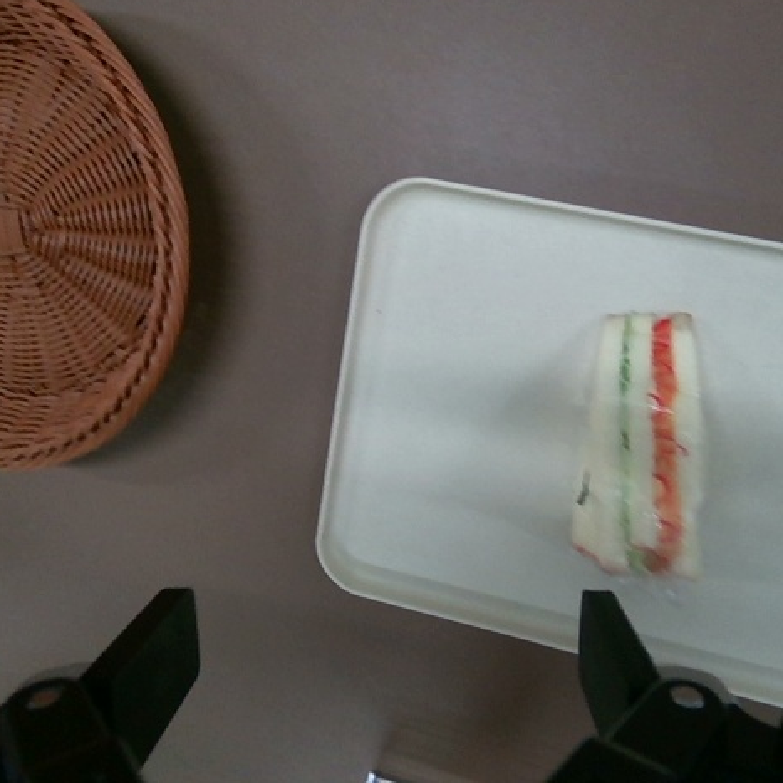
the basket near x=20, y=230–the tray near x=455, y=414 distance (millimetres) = 300
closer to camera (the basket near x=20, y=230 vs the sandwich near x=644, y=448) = sandwich
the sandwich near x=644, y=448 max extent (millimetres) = 145
